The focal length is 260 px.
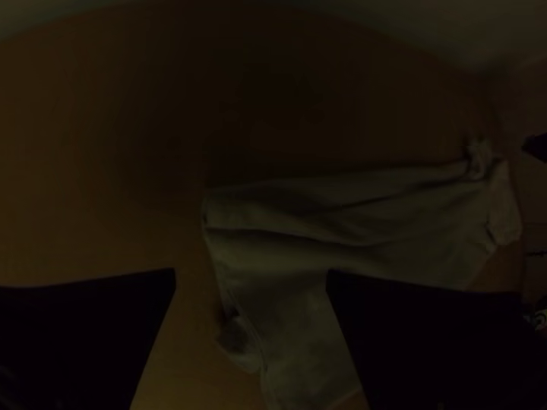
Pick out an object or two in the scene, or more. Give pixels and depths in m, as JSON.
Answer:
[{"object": "shirt", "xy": [359, 228], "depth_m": 0.217}]

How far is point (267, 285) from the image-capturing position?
0.581ft

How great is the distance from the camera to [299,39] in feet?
0.824

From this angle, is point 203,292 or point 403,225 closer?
point 203,292

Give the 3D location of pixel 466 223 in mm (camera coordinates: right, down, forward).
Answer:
(289, 26, 312)

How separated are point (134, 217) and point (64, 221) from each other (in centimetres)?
5.1

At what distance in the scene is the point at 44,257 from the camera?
0.121m

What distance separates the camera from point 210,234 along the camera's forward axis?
0.169 meters

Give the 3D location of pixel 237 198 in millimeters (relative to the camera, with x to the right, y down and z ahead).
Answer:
(-25, -5, 183)

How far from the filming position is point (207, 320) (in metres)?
0.159

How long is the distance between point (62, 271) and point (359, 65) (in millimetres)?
364

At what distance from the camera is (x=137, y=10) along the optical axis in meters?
0.181

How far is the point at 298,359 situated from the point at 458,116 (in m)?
0.496

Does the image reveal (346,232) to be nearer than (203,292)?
No

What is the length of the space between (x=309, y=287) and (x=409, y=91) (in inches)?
12.38

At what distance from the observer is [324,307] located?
189 millimetres

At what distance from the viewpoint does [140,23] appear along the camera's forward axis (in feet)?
0.591

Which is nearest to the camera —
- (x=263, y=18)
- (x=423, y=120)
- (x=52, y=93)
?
(x=52, y=93)
